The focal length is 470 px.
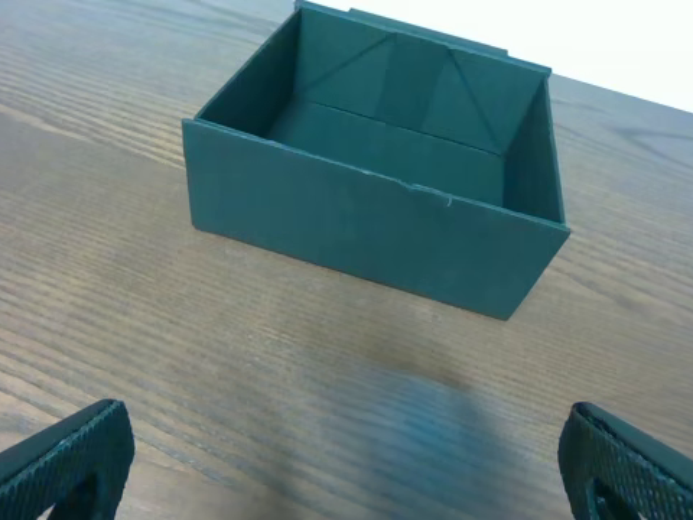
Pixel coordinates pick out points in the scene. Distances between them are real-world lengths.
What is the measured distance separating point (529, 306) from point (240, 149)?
199 mm

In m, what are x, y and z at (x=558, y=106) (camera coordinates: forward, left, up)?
(0.491, -0.222, 0.162)

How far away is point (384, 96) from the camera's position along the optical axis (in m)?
0.390

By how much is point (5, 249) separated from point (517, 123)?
36.5 cm

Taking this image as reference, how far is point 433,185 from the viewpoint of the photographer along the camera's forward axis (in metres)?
0.362

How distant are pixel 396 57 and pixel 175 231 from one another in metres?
0.214

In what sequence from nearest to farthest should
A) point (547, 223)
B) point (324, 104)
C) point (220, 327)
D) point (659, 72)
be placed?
1. point (547, 223)
2. point (220, 327)
3. point (324, 104)
4. point (659, 72)

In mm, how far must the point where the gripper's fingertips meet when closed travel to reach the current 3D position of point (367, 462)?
136

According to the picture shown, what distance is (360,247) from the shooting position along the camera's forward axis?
0.884ft

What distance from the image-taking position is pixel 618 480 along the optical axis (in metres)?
0.076

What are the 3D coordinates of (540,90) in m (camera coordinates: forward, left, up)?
(0.346, -0.143, 0.125)

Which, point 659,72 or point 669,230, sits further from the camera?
point 659,72

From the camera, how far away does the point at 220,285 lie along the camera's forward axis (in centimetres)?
27.0

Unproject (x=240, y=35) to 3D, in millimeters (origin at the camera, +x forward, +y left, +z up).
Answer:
(482, 110, 232)

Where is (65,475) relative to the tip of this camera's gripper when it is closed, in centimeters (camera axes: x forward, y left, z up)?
(-2.1, 4.3, -0.1)

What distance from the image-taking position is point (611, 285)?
1.058ft

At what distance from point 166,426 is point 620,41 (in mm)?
599

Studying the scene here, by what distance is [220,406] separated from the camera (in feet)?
0.732

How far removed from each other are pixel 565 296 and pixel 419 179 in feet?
0.443

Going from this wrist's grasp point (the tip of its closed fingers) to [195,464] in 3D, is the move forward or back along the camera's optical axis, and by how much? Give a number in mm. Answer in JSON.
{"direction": "forward", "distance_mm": 109}

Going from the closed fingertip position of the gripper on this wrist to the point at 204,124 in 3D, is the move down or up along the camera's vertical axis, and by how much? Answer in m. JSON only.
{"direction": "up", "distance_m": 0.101}

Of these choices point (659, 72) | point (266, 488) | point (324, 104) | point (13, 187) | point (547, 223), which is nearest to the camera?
point (266, 488)

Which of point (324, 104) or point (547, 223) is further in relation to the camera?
point (324, 104)

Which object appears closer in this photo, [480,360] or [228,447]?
[228,447]

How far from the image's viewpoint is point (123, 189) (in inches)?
12.10

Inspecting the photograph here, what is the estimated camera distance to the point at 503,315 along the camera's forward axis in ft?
0.924

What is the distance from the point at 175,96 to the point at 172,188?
117 millimetres
